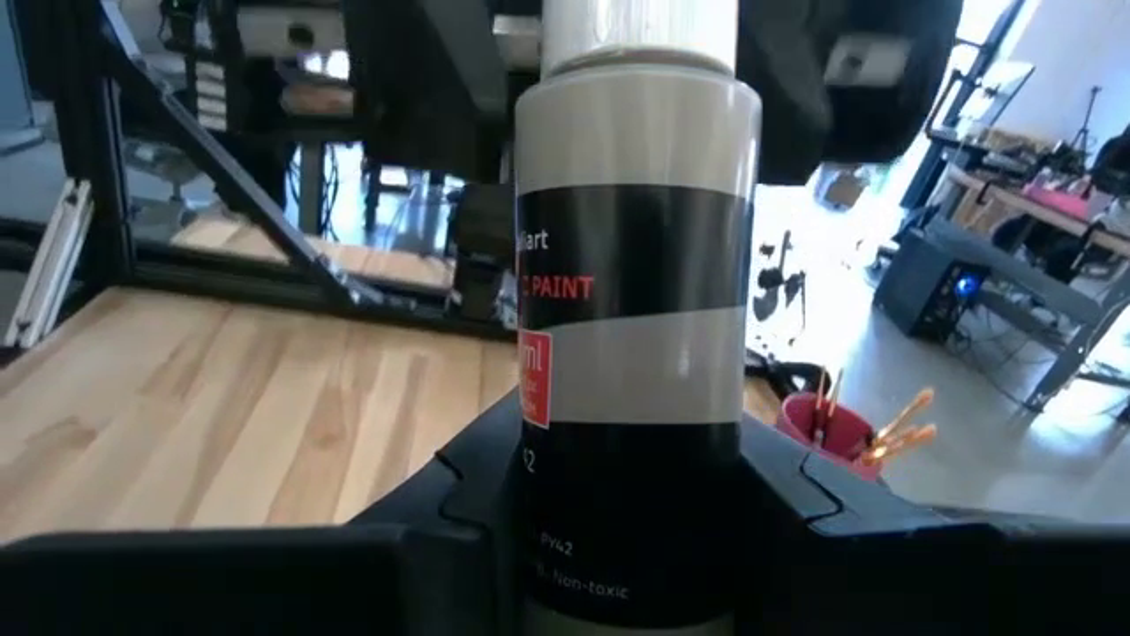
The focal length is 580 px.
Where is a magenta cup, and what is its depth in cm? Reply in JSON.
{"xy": [850, 430], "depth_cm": 43.0}
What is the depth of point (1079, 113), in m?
3.24
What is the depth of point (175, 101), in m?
0.50
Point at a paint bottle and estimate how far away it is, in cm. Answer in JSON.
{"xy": [638, 121], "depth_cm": 6.8}
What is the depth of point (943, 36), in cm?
14.2
